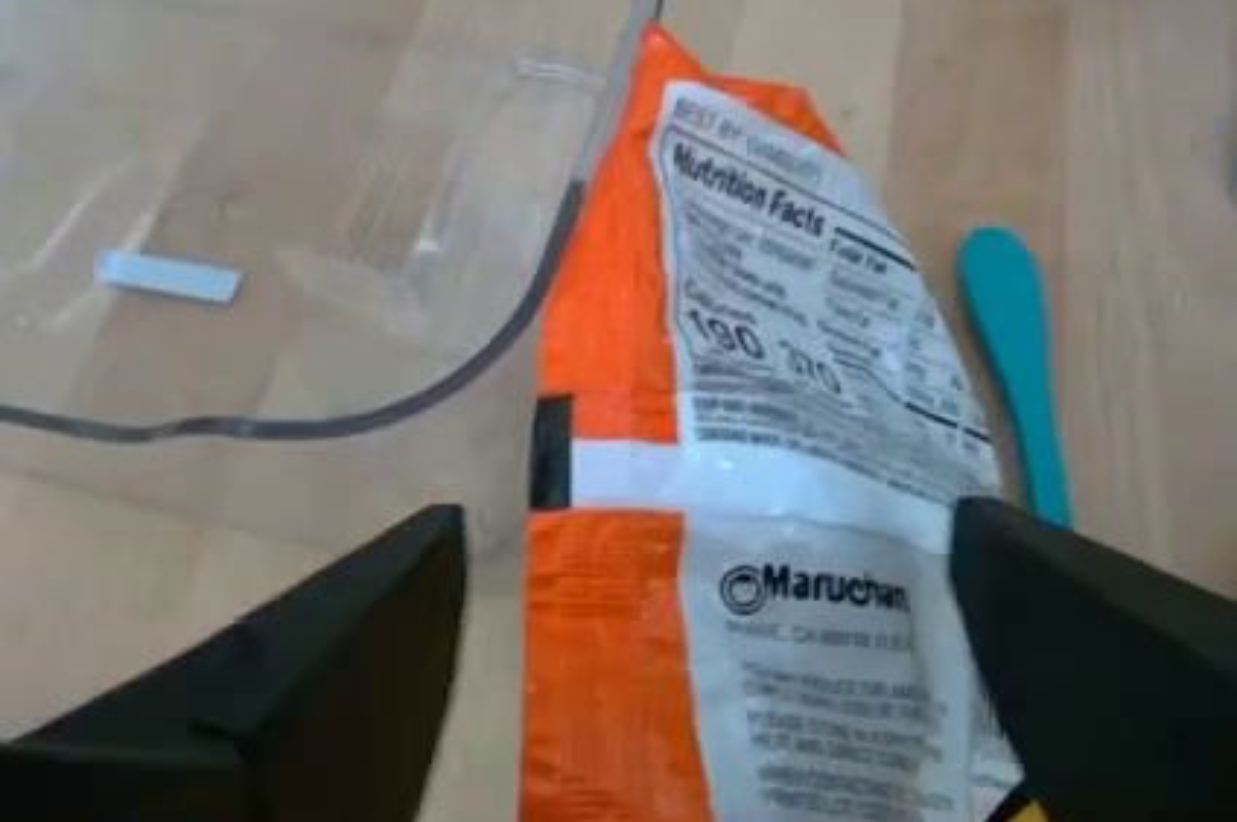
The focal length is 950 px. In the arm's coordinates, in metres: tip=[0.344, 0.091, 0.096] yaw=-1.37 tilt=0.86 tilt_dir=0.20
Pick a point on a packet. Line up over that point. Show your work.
Packet: at (765, 744)
Spot straight below the gripper: (702, 529)
Offset right in the picture ~ 0.004 m
Offset up in the picture ~ -0.024 m
Picture right, in the arm's axes = (cos(yaw), sin(yaw)) = (cos(-1.37), sin(-1.37)) = (0.199, -0.980)
Picture up, in the arm's axes = (-sin(yaw), cos(yaw)) = (0.980, 0.199)
Move = offset right * picture right + offset up * picture up = 0.004 * (0.199, -0.980) + (-0.024) * (0.980, 0.199) = (-0.023, -0.009) m
Goal = tip + move = (0.344, 0.091) + (-0.023, -0.009) = (0.321, 0.082) m
Length of the move = sqrt((-0.023)**2 + (-0.009)**2) = 0.025 m
Lined up to begin with (within 0.02 m)? 0.025 >= 0.02, so no
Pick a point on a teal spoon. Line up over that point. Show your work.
Teal spoon: at (999, 272)
Spot straight below the gripper: (702, 529)
Offset right in the picture ~ 0.082 m
Offset up in the picture ~ 0.094 m
Picture right, in the arm's axes = (cos(yaw), sin(yaw)) = (cos(-1.37), sin(-1.37)) = (0.199, -0.980)
Picture up, in the arm's axes = (-sin(yaw), cos(yaw)) = (0.980, 0.199)
Move = offset right * picture right + offset up * picture up = 0.082 * (0.199, -0.980) + 0.094 * (0.980, 0.199) = (0.108, -0.062) m
Goal = tip + move = (0.344, 0.091) + (0.108, -0.062) = (0.452, 0.029) m
Length of the move = sqrt(0.108**2 + (-0.062)**2) = 0.125 m
Lined up to begin with (within 0.02 m)? 0.125 >= 0.02, so no
